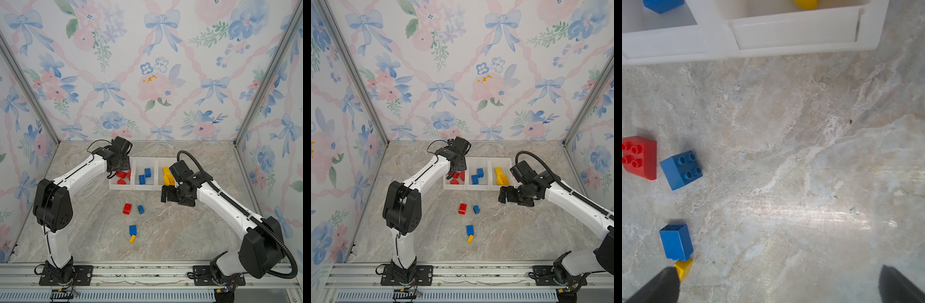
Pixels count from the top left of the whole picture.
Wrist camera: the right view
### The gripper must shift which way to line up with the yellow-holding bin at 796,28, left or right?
right

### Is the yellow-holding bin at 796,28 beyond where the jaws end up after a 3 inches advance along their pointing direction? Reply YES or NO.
YES

